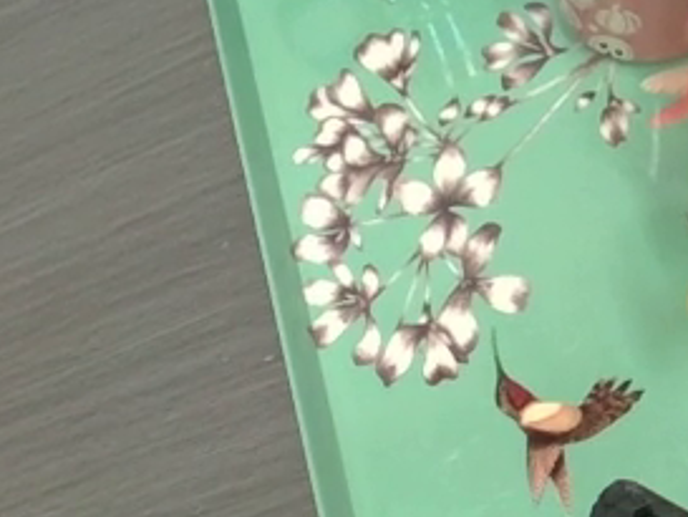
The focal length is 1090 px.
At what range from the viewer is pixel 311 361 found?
1.613 ft

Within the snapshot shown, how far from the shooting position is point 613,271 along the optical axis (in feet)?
1.545

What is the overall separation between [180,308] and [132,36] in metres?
0.162

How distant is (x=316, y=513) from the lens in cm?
47.2

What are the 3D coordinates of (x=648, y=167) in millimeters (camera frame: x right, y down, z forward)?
(130, -38, 483)

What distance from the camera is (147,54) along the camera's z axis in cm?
58.7

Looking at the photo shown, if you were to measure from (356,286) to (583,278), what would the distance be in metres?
0.101

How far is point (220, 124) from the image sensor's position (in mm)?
558

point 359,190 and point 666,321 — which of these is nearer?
point 666,321

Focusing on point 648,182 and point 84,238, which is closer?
point 648,182

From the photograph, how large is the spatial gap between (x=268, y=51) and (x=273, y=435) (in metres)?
0.197

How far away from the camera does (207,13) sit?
0.585 meters

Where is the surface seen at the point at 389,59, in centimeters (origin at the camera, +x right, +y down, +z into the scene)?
(2.1, -9.5, 54.0)

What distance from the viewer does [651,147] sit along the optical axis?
0.486 metres

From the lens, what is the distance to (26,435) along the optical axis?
0.527 m

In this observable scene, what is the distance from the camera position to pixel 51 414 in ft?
1.727

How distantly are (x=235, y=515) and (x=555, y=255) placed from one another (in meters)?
0.182

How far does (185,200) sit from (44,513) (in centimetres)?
16.9

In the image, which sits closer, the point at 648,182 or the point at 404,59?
the point at 648,182

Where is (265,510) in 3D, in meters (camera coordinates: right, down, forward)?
(-0.035, 0.113, 0.479)

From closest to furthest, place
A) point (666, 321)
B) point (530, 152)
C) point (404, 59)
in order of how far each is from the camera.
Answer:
1. point (666, 321)
2. point (530, 152)
3. point (404, 59)

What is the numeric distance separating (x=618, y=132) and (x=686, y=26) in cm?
5.2

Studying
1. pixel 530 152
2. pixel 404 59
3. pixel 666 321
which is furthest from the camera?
pixel 404 59
